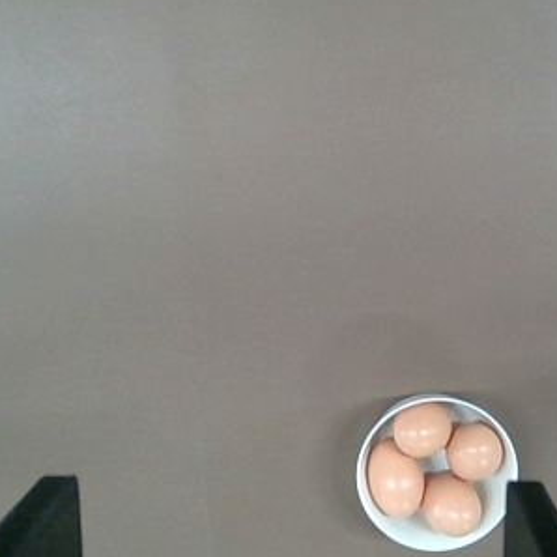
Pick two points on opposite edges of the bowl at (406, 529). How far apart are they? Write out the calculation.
Real span ~ 11.4 cm
Edges: (410, 546), (459, 398)
Span in pixels = sqrt((459 - 410)**2 + (546 - 398)**2) = 156 px
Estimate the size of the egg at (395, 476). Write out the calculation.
Real span ~ 5.1 cm
Edges: (395, 443), (395, 516)
Span in pixels = 516 - 443 = 73 px
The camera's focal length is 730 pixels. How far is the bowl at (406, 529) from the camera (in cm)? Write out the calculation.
Distance = focal length * real span / span in pixels = 730 * 11.4 / 156 = 53.3 cm
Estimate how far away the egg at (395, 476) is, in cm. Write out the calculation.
Distance = focal length * real span / span in pixels = 730 * 5.1 / 73 = 51.0 cm
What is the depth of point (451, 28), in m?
0.535
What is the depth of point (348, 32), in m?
0.535
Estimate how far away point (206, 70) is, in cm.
53.9
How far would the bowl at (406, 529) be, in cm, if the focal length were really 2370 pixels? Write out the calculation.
Distance = focal length * real span / span in pixels = 2370 * 11.4 / 156 = 173.2 cm
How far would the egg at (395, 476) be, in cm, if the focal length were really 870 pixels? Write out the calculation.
Distance = focal length * real span / span in pixels = 870 * 5.1 / 73 = 60.8 cm
